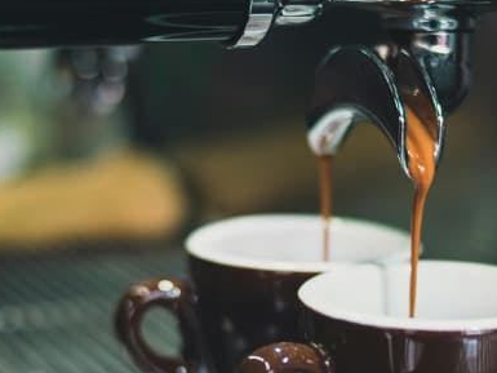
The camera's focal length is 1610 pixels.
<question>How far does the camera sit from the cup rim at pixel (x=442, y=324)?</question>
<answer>14.6 in</answer>
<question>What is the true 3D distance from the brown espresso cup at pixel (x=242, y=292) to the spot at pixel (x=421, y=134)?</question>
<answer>2.9 in</answer>
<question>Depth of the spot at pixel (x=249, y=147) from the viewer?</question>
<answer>26.0 in</answer>
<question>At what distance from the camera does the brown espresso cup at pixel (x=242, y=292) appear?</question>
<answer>17.1 in</answer>
